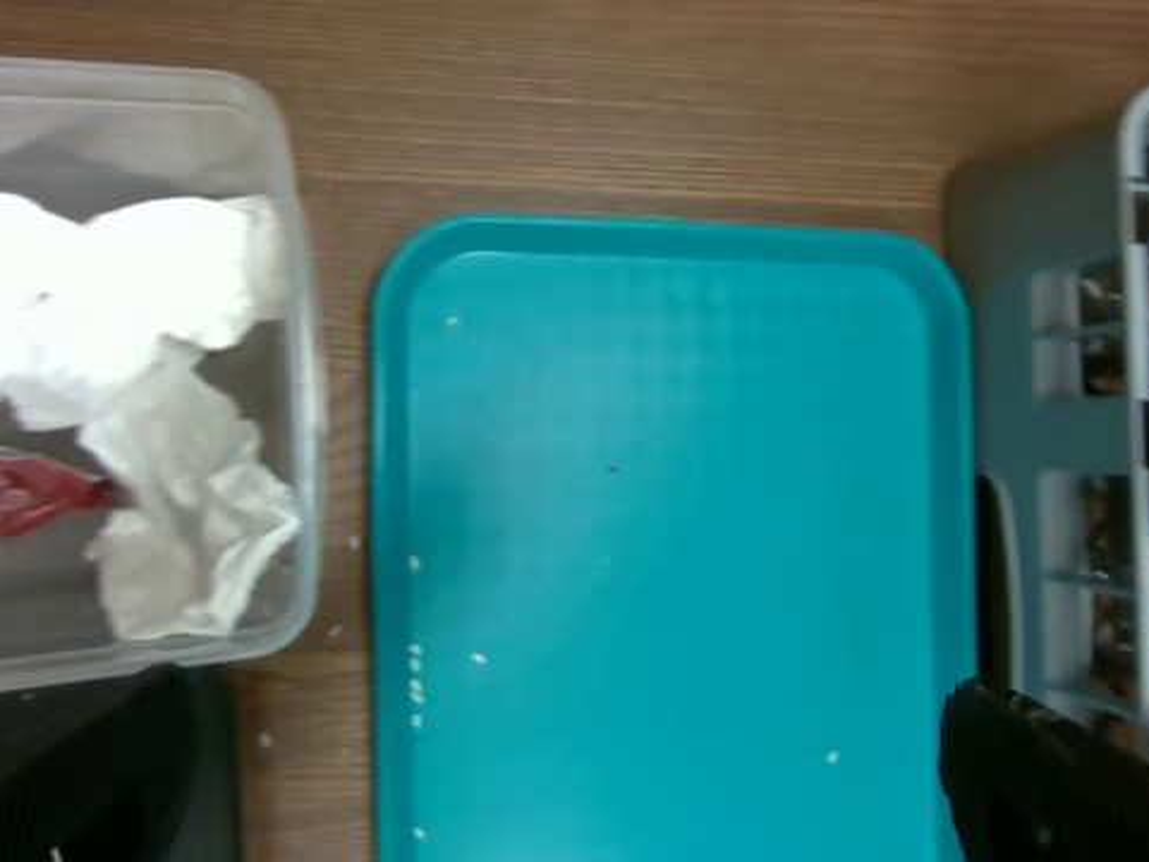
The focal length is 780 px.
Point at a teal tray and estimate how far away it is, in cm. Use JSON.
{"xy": [676, 487], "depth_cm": 38.5}
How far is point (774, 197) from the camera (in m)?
0.41
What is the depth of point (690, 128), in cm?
39.6
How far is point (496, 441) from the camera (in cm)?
36.6
